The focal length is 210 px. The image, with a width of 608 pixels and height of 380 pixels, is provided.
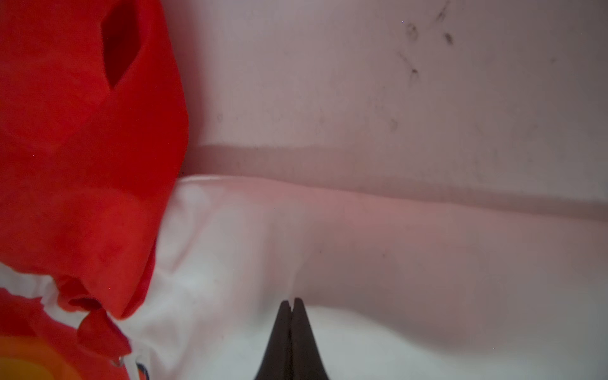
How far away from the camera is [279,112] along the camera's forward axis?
0.11m

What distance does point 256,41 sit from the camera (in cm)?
11.2

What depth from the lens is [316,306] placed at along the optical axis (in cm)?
11.3

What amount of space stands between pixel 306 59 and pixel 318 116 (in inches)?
1.06

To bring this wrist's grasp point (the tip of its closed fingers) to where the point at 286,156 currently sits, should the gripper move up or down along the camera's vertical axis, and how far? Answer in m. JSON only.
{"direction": "up", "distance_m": 0.067}

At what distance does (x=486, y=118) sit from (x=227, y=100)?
0.401 feet

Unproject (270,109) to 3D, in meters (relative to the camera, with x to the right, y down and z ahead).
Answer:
(-0.013, -0.040, 0.112)

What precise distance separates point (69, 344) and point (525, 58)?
1.042 feet

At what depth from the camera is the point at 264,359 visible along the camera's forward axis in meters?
0.06

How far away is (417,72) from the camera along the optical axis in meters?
0.09

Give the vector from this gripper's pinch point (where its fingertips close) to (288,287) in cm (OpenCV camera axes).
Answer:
(-0.5, -0.1, 2.1)

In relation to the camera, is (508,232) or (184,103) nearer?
(508,232)

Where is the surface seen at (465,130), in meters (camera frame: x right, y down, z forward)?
(0.072, -0.023, 0.090)

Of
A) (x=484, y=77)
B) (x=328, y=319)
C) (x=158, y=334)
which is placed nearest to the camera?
(x=484, y=77)

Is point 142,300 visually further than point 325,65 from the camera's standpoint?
Yes

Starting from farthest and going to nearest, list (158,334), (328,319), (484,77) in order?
(158,334) → (328,319) → (484,77)

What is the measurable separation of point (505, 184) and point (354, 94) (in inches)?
2.84

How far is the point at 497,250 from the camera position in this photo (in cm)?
9.0

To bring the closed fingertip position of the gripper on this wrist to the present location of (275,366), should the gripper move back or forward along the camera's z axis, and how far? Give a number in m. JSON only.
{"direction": "back", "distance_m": 0.034}

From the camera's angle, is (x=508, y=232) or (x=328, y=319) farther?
(x=328, y=319)

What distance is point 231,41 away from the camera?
116 millimetres

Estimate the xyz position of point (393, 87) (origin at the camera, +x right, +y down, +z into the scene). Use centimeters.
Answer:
(4.4, -4.3, 9.6)

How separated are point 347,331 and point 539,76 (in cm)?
13.1

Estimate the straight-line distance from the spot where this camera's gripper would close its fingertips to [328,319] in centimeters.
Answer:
2.7

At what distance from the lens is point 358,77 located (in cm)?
10.0

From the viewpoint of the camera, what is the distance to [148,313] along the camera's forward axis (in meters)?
0.13

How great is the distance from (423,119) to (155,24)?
136 millimetres
